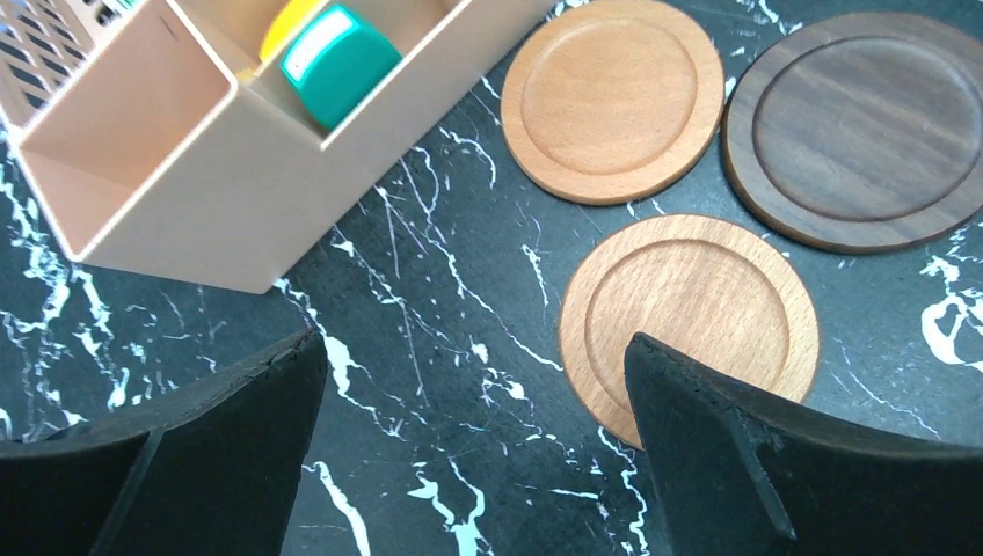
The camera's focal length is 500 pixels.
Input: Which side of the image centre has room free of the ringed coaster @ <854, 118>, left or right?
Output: Left.
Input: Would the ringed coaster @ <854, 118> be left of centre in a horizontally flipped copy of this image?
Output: Yes.
